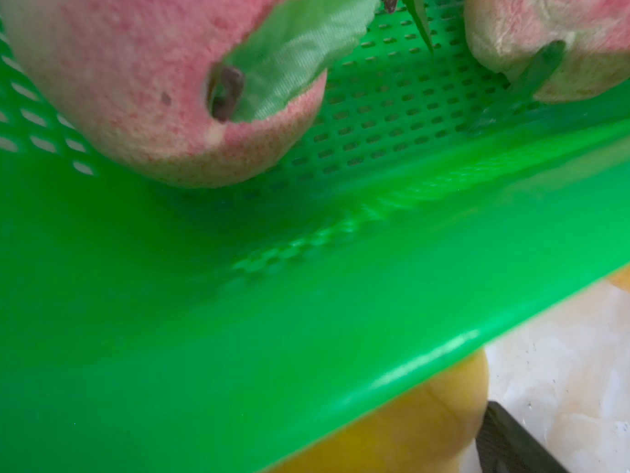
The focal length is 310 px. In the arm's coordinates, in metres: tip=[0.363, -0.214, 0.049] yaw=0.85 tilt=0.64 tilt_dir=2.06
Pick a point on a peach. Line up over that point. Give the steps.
Peach: pixel (119, 49)
Spot straight below the gripper: (329, 388)
Gap right in the image ~ -0.054 m
Gap up in the image ~ 0.079 m
Image right, in the arm's axes = (cos(yaw), sin(yaw)) = (cos(0.85), sin(0.85)) = (0.660, 0.751)
Image up, in the arm's axes = (-sin(yaw), cos(yaw)) = (-0.751, 0.660)
Move = gap right * image right + gap up * image up = -0.054 * (0.660, 0.751) + 0.079 * (-0.751, 0.660) = (-0.095, 0.012) m
New position = tip + move = (0.363, -0.214) + (-0.095, 0.012) = (0.268, -0.202) m
Distance to move = sqrt((-0.095)**2 + 0.012**2) = 0.096 m
Already lined up (within 0.02 m)? 0.096 >= 0.02, so no
